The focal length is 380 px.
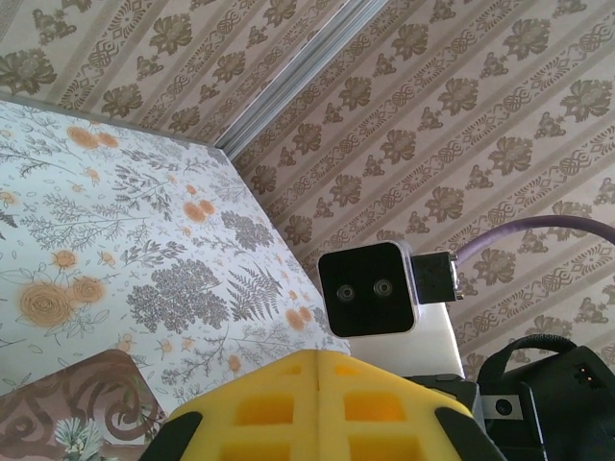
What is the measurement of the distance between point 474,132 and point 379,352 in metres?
0.596

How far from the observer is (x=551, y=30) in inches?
23.86

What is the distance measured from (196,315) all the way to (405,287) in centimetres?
35.8

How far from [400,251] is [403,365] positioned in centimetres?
5.4

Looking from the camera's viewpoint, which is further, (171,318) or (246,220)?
(246,220)

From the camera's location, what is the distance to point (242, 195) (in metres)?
0.759

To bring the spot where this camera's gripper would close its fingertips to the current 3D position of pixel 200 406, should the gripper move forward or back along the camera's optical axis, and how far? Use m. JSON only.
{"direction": "back", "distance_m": 0.028}

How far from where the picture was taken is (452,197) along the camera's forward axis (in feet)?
2.234

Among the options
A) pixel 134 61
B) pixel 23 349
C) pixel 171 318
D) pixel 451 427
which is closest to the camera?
pixel 451 427

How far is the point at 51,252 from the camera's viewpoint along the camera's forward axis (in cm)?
36.7

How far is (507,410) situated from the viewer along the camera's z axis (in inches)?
5.94

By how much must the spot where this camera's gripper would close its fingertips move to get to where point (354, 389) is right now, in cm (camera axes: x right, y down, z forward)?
(0.6, -0.4, -2.2)

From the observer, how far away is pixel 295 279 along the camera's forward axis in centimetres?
70.6

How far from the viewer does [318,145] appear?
78.6 cm

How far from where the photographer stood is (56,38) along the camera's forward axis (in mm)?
456

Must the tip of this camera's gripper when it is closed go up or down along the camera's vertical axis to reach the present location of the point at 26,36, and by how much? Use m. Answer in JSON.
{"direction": "up", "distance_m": 0.262}

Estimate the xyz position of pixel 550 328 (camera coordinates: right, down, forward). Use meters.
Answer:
(0.405, 0.166, 0.627)

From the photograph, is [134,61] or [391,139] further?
[391,139]

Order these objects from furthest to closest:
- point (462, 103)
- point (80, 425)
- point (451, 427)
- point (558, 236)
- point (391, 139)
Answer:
1. point (391, 139)
2. point (462, 103)
3. point (558, 236)
4. point (80, 425)
5. point (451, 427)

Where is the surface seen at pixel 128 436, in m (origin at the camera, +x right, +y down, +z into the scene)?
(-0.115, 0.129, 0.233)

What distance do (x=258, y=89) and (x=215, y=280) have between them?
1.464 feet

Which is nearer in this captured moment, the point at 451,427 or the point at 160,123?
the point at 451,427

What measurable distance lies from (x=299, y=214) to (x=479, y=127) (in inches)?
15.21

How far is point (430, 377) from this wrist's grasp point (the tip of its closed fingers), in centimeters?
8.7

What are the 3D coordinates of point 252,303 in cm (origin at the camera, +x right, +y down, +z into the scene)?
(-8.8, 10.9, 56.0)

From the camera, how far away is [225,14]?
57.4cm

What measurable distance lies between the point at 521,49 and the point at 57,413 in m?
0.768
